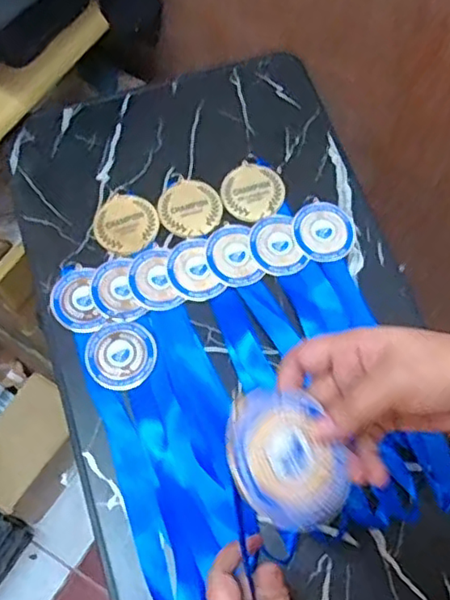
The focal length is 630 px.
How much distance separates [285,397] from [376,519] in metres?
0.30

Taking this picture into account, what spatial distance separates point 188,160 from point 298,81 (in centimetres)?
17.6

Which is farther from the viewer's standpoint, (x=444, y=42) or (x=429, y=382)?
(x=444, y=42)

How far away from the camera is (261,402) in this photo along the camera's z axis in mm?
352

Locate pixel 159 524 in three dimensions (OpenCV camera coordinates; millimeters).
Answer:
(-63, 217, 592)

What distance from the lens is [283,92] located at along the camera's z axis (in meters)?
0.81

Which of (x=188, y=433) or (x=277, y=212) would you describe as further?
(x=277, y=212)

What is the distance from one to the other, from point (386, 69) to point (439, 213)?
24.0 centimetres

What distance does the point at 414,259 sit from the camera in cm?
104.0

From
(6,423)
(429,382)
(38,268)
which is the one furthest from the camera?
(6,423)

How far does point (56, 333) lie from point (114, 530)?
8.67 inches

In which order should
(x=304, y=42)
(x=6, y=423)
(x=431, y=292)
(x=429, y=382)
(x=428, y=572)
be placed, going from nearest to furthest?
1. (x=429, y=382)
2. (x=428, y=572)
3. (x=304, y=42)
4. (x=431, y=292)
5. (x=6, y=423)

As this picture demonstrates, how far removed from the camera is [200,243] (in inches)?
28.47

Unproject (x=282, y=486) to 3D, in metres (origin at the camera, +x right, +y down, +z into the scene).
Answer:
(0.031, 0.101, 0.333)

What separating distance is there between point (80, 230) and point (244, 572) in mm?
468

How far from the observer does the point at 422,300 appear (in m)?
1.09

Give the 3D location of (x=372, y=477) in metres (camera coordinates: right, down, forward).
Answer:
(0.086, 0.103, 0.354)

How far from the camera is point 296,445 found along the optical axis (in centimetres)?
34.8

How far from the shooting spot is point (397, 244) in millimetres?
1038

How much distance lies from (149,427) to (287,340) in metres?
0.17

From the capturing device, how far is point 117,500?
2.007 feet

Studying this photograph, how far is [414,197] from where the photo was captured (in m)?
0.95
